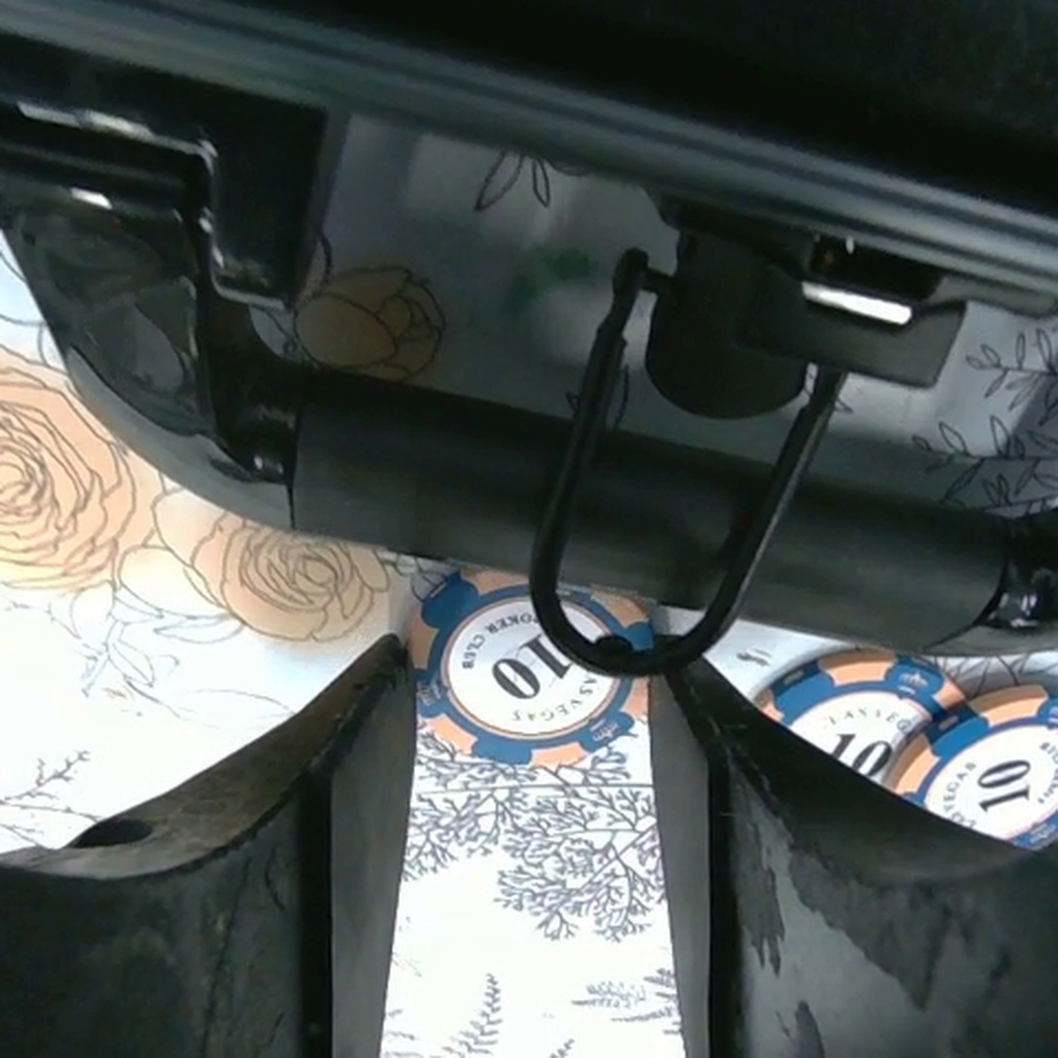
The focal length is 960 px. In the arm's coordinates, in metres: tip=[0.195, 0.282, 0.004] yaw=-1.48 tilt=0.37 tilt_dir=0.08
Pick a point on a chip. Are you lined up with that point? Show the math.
Chip: at (519, 706)
Going straight down, the gripper lands at: (532, 655)
Offset right in the image ~ -0.002 m
Offset up in the image ~ -0.011 m
Image right, in the arm's axes = (cos(yaw), sin(yaw)) = (cos(-1.48), sin(-1.48)) = (0.091, -0.996)
Image up, in the arm's axes = (-sin(yaw), cos(yaw)) = (0.996, 0.091)
Move = offset right * image right + offset up * image up = -0.002 * (0.091, -0.996) + (-0.011) * (0.996, 0.091) = (-0.011, 0.001) m
New position = tip + move = (0.195, 0.282) + (-0.011, 0.001) = (0.184, 0.283) m
Distance to move = sqrt((-0.011)**2 + 0.001**2) = 0.011 m
Lined up (within 0.02 m)? 0.011 < 0.02, so yes
